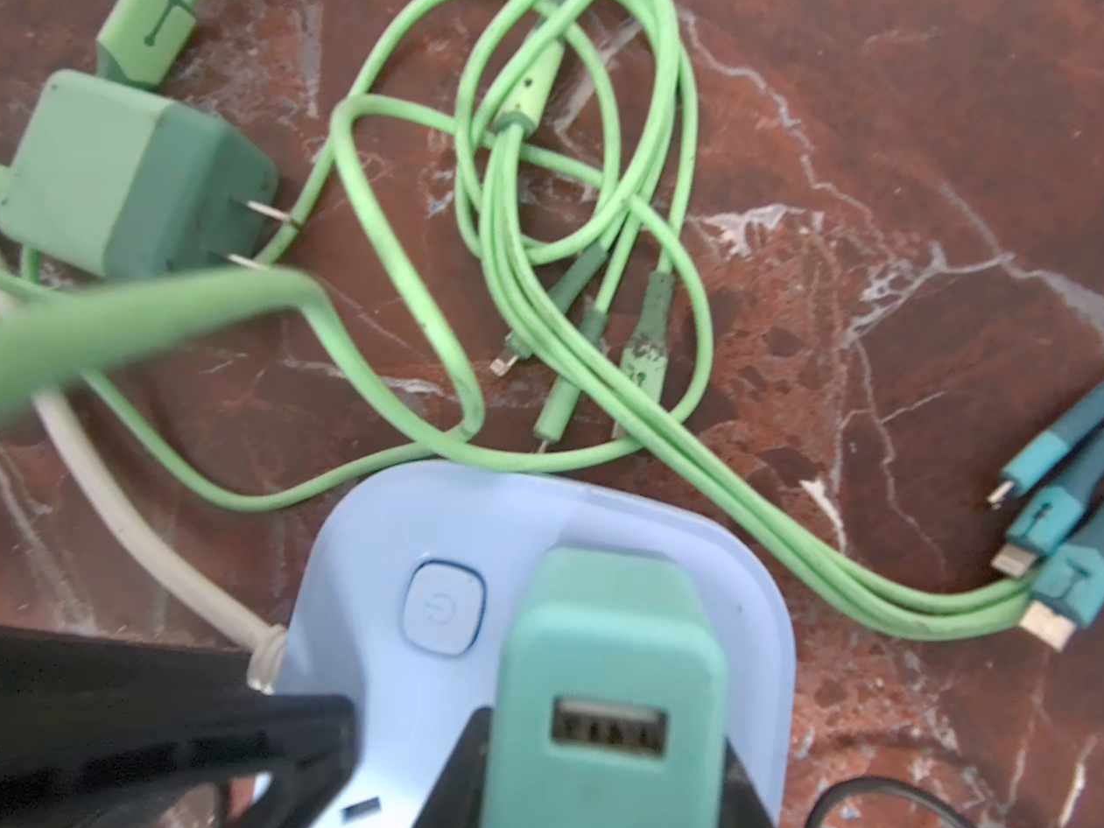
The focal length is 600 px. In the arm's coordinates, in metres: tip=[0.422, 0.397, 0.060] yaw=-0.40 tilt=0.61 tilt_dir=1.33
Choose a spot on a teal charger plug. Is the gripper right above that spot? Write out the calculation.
Teal charger plug: pixel (608, 743)
Going straight down, the gripper lands at: (576, 737)
Error right in the image ≈ 0.006 m
Error up in the image ≈ 0.010 m
Image right, in the arm's axes = (cos(yaw), sin(yaw)) = (cos(-0.40), sin(-0.40)) = (0.921, -0.389)
Image up, in the arm's axes = (-sin(yaw), cos(yaw)) = (0.389, 0.921)
Move = error right × image right + error up × image up = 0.006 × (0.921, -0.389) + 0.010 × (0.389, 0.921) = (0.009, 0.007) m
Goal = tip + move = (0.422, 0.397) + (0.009, 0.007) = (0.431, 0.404) m
Distance to move = √(0.009² + 0.007²) = 0.011 m
Lined up (within 0.02 m)? 0.011 < 0.02, so yes
